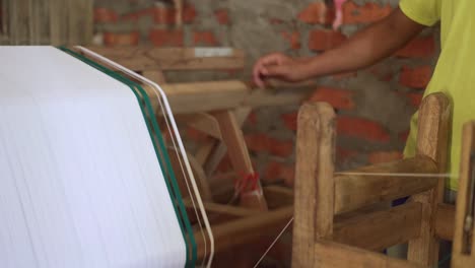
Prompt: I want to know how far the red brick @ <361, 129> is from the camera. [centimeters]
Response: 370 cm

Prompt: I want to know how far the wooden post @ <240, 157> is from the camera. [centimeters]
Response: 337 cm

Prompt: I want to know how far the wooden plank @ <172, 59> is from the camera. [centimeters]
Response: 336 cm

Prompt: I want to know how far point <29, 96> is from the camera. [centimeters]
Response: 263 cm

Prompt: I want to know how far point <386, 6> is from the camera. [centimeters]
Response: 351 cm

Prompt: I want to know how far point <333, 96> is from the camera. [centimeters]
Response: 378 cm

